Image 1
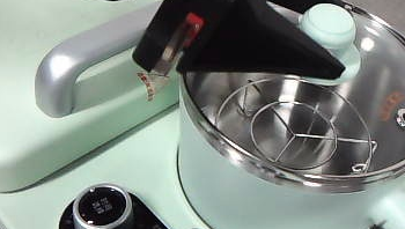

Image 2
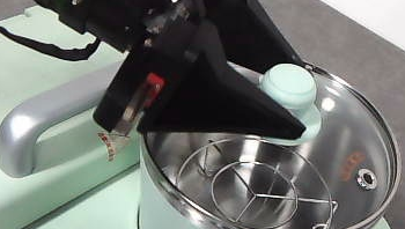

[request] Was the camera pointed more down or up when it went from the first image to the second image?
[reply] up
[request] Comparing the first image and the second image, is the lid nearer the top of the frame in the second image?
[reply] no
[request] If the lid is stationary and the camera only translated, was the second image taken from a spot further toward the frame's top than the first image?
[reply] yes
